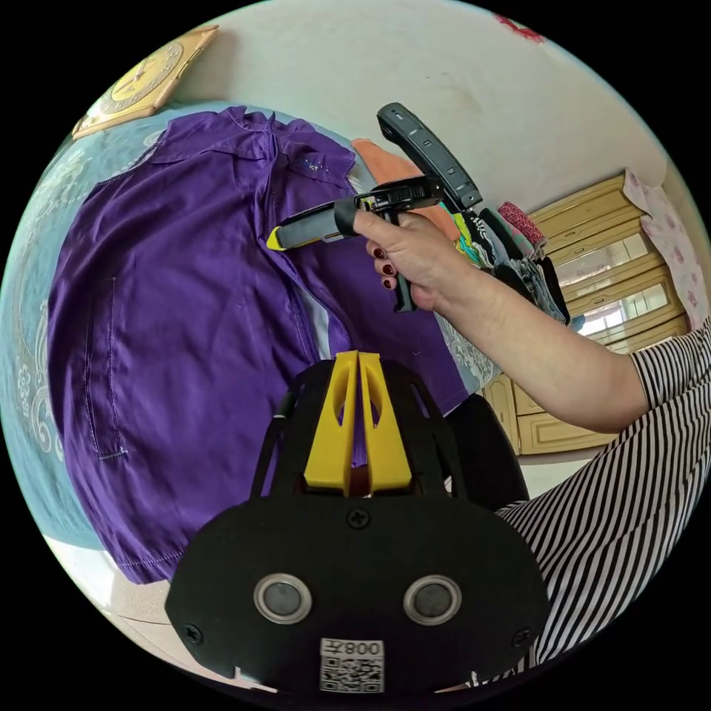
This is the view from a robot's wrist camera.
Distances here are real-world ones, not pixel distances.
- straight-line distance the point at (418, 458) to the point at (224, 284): 271 millimetres
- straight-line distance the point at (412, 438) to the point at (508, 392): 1939 millimetres
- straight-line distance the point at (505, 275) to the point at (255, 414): 1288 millimetres
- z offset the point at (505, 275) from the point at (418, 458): 852 millimetres
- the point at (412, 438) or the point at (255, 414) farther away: the point at (255, 414)
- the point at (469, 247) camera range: 747 millimetres
